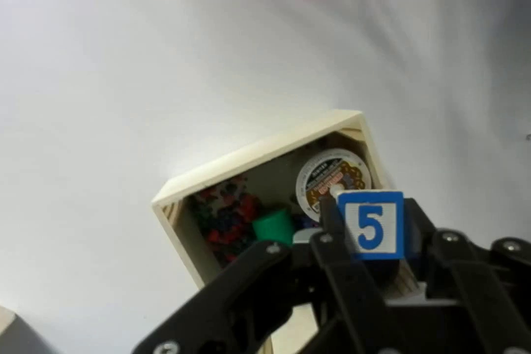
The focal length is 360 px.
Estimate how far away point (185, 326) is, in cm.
8.7
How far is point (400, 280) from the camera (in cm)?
24.5
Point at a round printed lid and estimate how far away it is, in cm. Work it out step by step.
Location: (340, 172)
Edge pixels: (298, 200), (361, 159)
Span in pixels = √((361 - 298)² + (200 - 159)²) = 75 px
Real span ≈ 4.7 cm
Depth = focal length × real span / span in pixels = 360 × 4.7 / 75 = 22.6 cm
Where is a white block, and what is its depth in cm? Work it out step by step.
Location: (370, 234)
Edge pixels: (370, 190), (371, 260)
Span in pixels = √((371 - 370)² + (260 - 190)²) = 70 px
Real span ≈ 3.1 cm
Depth = focal length × real span / span in pixels = 360 × 3.1 / 70 = 15.9 cm
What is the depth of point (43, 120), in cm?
23.3
